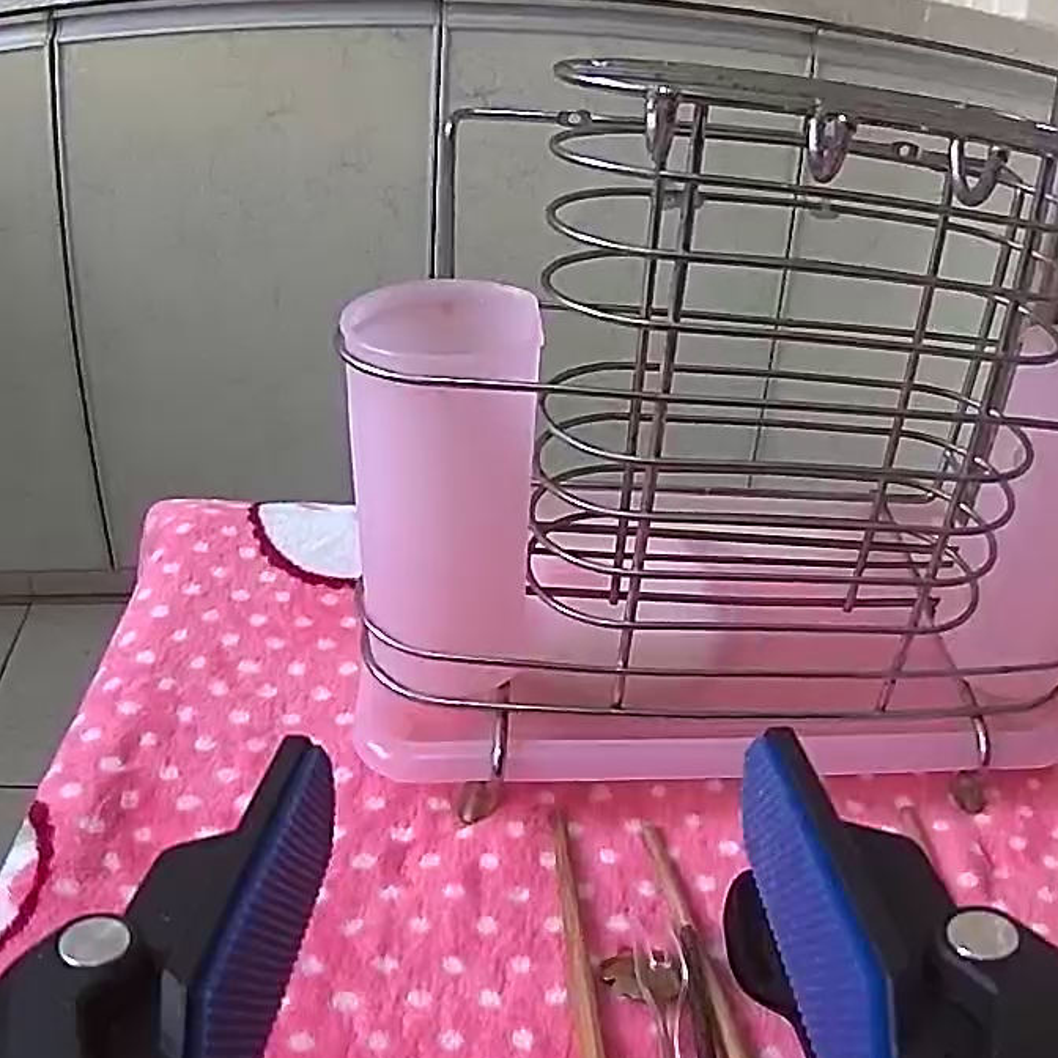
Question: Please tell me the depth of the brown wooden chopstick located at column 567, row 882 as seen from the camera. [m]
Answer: The camera is 0.302 m from the brown wooden chopstick located at column 567, row 882.

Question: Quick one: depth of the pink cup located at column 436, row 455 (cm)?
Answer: Maybe 27.2 cm.

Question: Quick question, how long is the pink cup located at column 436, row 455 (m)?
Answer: 0.135 m, roughly.

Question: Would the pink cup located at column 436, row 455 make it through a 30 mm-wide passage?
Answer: no

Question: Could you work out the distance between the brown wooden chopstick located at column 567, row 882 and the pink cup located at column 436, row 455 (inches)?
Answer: Approximately 5.7 in.

